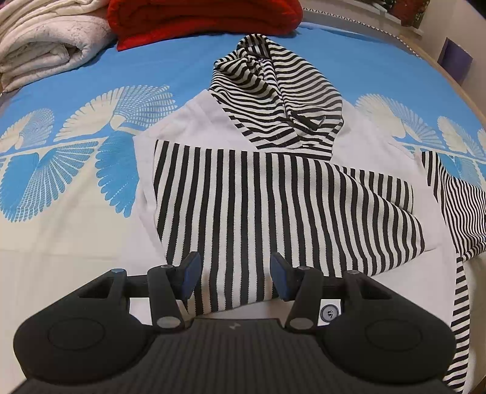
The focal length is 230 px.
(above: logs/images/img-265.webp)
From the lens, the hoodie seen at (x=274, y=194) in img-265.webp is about 26.1 centimeters away.
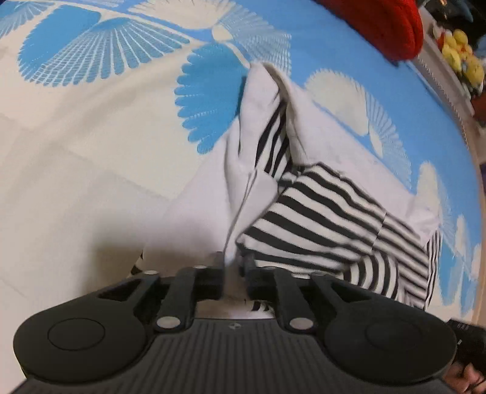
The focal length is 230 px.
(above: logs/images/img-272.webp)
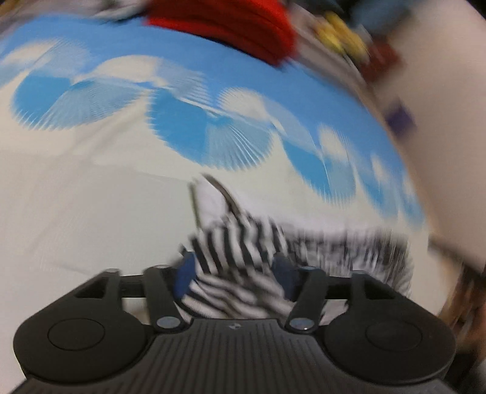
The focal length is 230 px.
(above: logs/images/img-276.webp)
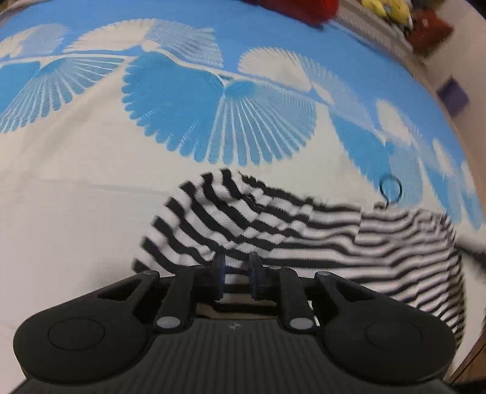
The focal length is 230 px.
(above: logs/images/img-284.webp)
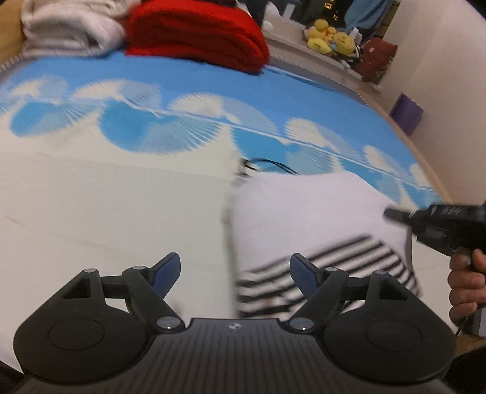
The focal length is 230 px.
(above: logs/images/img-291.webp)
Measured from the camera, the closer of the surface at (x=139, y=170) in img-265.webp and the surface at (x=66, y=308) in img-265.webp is the surface at (x=66, y=308) in img-265.webp.
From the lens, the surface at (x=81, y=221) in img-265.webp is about 25.7 centimeters away.
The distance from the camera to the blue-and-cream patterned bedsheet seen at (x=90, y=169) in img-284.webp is 15.5 centimeters.
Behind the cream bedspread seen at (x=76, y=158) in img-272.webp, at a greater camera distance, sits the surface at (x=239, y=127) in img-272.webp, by 4.9 centimeters.
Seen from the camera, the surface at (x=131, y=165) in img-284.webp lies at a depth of 16.8 centimeters.
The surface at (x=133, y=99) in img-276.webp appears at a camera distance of 30.1 centimeters.
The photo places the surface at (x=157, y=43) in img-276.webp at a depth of 42.0 centimeters.
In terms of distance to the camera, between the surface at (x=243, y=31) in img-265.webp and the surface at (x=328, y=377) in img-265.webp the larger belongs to the surface at (x=243, y=31) in img-265.webp.
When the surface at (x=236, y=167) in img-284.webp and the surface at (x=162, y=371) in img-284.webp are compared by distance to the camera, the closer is the surface at (x=162, y=371) in img-284.webp.
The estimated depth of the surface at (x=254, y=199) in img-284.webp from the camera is 18.9 centimeters.
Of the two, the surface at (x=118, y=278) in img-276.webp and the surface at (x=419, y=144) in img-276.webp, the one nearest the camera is the surface at (x=118, y=278) in img-276.webp.
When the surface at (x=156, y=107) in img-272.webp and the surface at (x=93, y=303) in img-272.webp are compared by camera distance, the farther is the surface at (x=156, y=107) in img-272.webp.
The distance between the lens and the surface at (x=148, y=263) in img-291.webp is 25.0 centimeters.
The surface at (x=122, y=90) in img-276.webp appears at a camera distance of 30.0 centimeters.
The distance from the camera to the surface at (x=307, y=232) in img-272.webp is 17.5 centimeters.
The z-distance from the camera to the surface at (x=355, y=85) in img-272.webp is 30.5 centimeters.
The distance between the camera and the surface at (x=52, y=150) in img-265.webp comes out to 31.8 centimeters.
